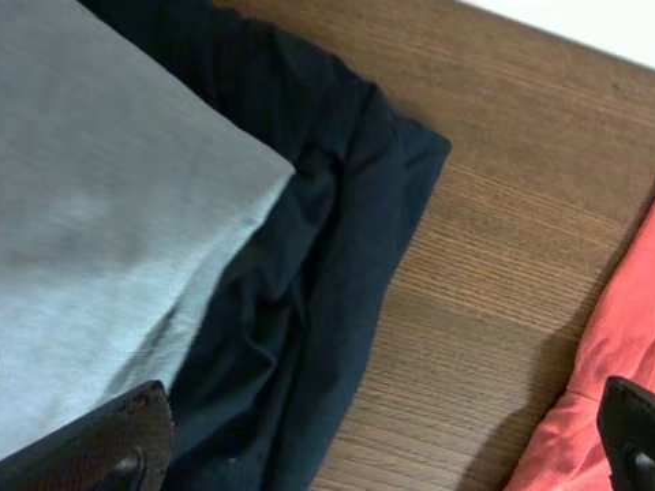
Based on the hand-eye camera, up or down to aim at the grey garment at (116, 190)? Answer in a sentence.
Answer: The gripper, to aim squarely at the grey garment at (116, 190), must move in the image up.
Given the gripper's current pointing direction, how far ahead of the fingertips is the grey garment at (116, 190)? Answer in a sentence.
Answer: In the pointing direction, the distance still to close between the jaws and the grey garment at (116, 190) is 2.2 in.
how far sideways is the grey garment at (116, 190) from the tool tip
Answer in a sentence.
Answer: The lateral shift required before the jaws line up with the grey garment at (116, 190) is 3.2 in left.
